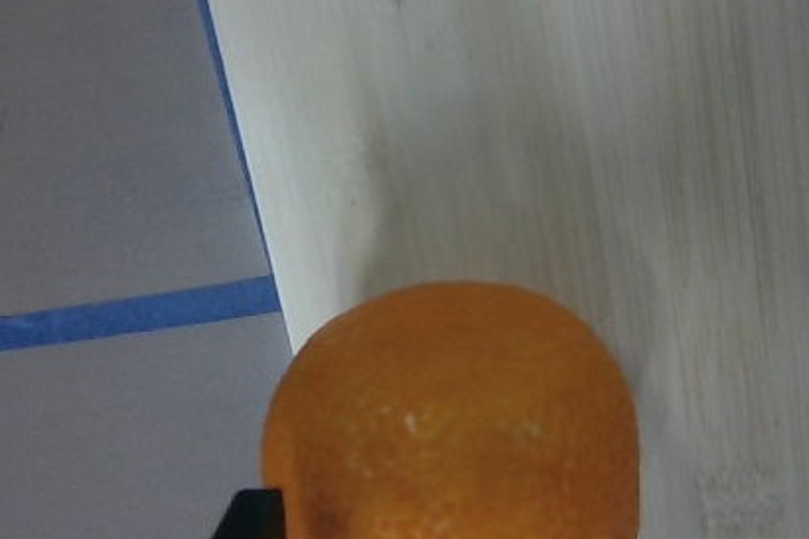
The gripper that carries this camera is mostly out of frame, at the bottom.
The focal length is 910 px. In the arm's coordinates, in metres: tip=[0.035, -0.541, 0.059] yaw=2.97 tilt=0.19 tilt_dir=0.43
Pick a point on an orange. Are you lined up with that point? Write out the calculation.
Orange: at (452, 439)
Where the gripper would land: (547, 513)
Offset right in the picture ≈ -0.015 m
Offset up in the picture ≈ 0.018 m
Picture right, in the arm's axes = (cos(yaw), sin(yaw)) = (cos(2.97), sin(2.97)) = (-0.985, 0.171)
Picture up, in the arm's axes = (-sin(yaw), cos(yaw)) = (-0.171, -0.985)
Move = offset right × picture right + offset up × picture up = -0.015 × (-0.985, 0.171) + 0.018 × (-0.171, -0.985) = (0.012, -0.020) m
Goal = tip + move = (0.035, -0.541) + (0.012, -0.020) = (0.047, -0.561) m
Length of the move = √(0.012² + (-0.020)²) = 0.023 m
Lined up (within 0.02 m)? 0.023 ≥ 0.02, so no
